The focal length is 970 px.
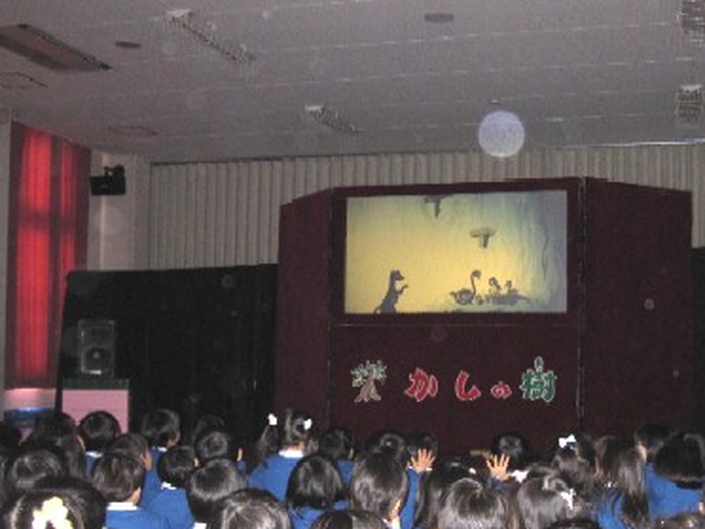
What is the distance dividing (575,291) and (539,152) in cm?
352

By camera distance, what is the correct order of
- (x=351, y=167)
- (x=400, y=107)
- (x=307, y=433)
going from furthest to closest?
(x=351, y=167) > (x=400, y=107) > (x=307, y=433)

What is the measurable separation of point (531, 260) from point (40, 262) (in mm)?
5268

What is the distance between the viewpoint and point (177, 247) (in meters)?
11.4

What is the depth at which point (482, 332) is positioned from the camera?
7.20m

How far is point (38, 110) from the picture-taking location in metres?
9.10

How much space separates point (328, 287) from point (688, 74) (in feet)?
10.6

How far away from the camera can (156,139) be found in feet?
33.2

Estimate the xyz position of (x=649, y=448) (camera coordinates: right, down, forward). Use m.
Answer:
(1.46, 0.91, 4.65)

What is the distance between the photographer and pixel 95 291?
32.4 feet

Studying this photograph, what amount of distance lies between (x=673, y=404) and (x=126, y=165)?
22.0ft

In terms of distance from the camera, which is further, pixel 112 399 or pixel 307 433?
pixel 112 399

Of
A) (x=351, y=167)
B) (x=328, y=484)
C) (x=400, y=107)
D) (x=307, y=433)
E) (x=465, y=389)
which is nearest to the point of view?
(x=328, y=484)

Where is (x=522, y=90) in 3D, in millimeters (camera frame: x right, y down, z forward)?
(1390, -1425, 7939)

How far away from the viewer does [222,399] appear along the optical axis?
31.4 feet

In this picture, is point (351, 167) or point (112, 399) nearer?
point (112, 399)

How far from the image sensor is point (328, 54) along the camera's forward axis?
7.19 meters

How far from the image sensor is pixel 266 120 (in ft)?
30.2

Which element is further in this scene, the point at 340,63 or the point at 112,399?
the point at 112,399

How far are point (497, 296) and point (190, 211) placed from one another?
5107 millimetres

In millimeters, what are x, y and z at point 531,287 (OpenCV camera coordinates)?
(1332, 168, 7127)

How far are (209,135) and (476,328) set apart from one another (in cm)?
397

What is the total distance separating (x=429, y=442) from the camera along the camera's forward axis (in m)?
4.77
